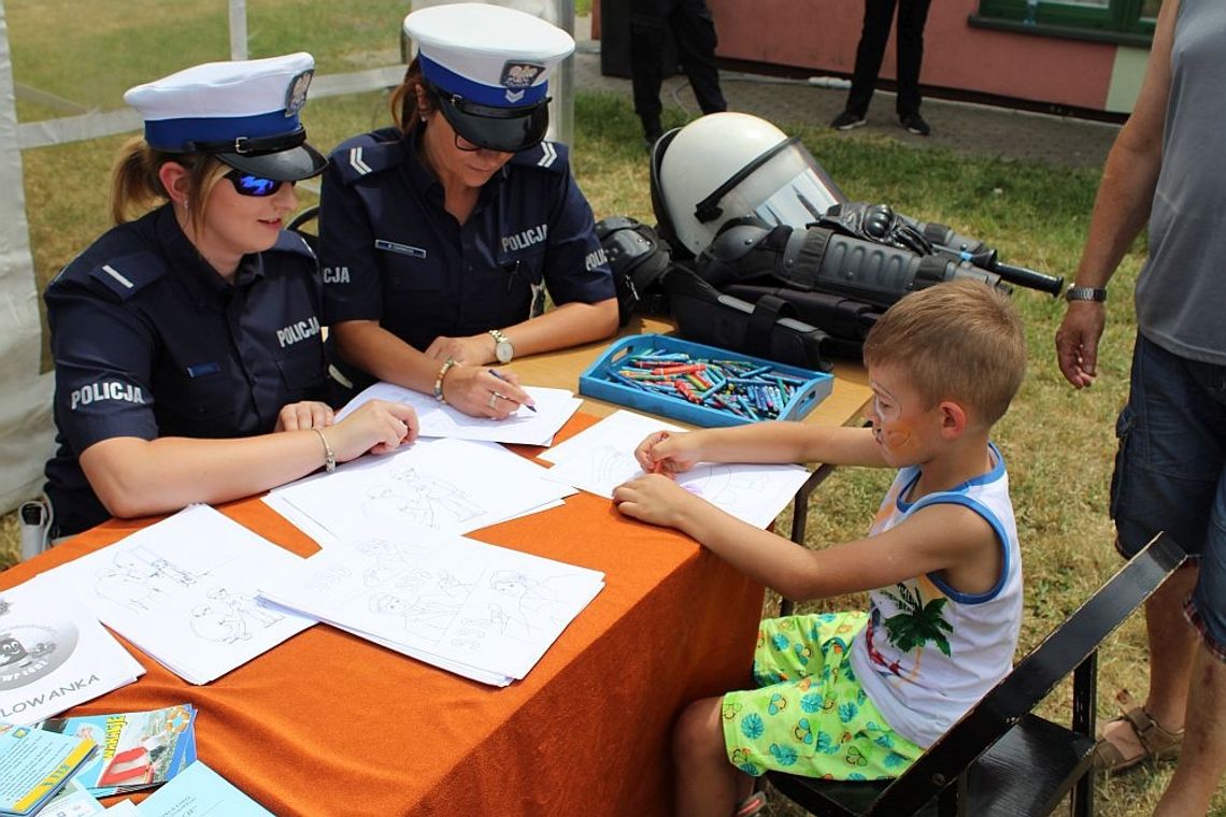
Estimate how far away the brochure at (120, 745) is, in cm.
117.8
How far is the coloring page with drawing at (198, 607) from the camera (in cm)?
144.4
